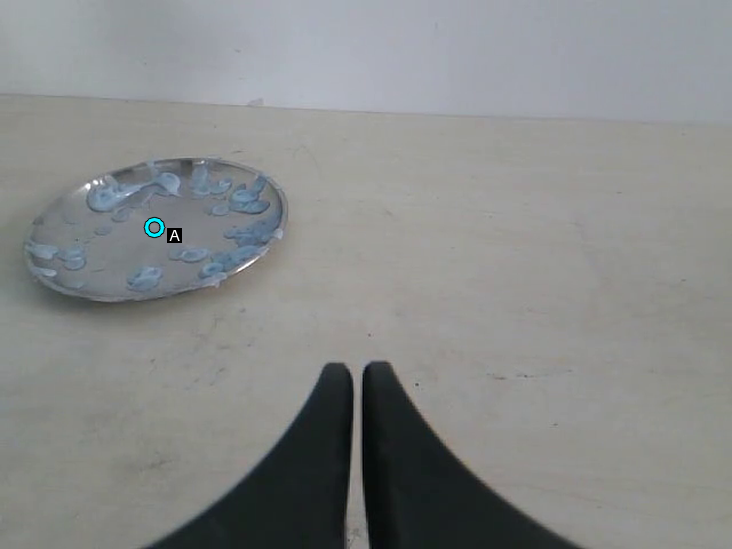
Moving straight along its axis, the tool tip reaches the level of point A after 34.8 centimeters.
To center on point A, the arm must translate left.
